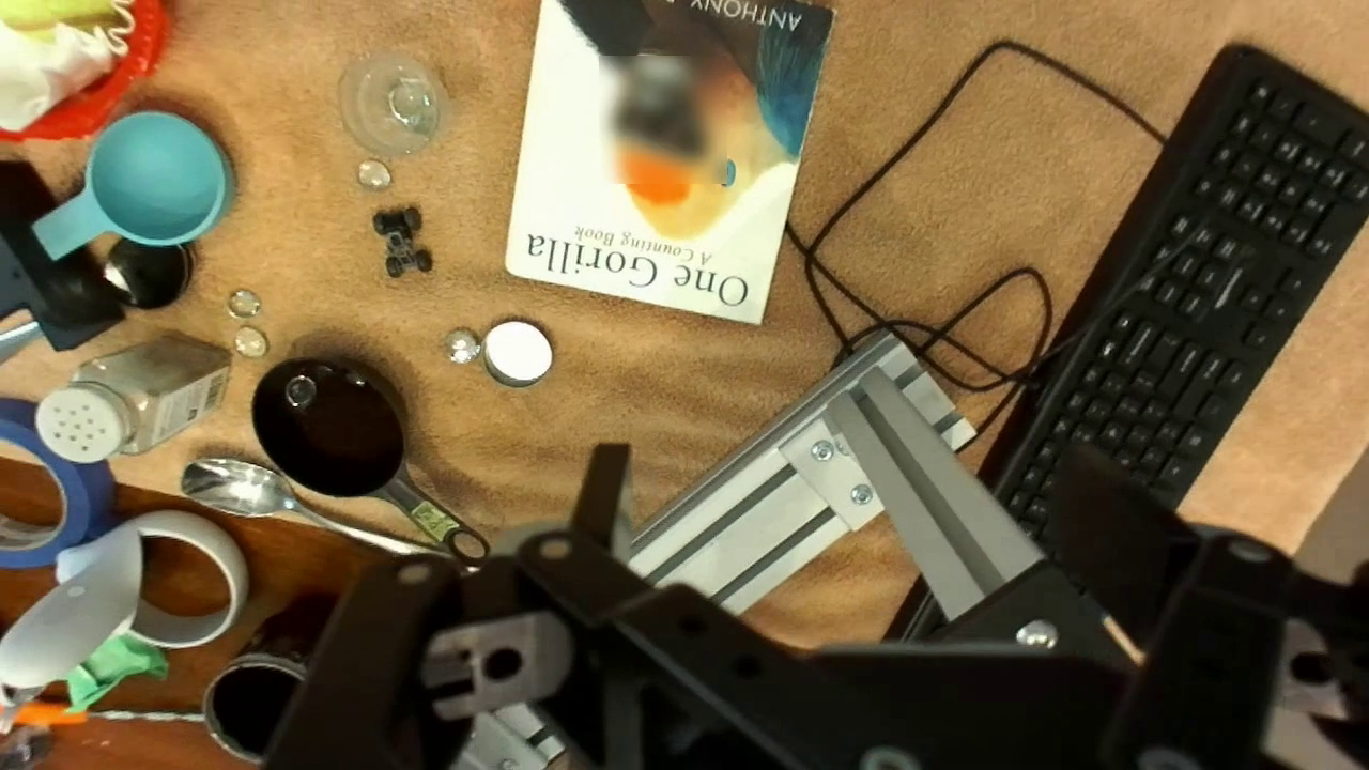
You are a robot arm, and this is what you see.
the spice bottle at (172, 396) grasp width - 55mm
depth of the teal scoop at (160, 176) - 454mm
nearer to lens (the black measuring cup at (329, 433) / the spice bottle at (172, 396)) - the spice bottle
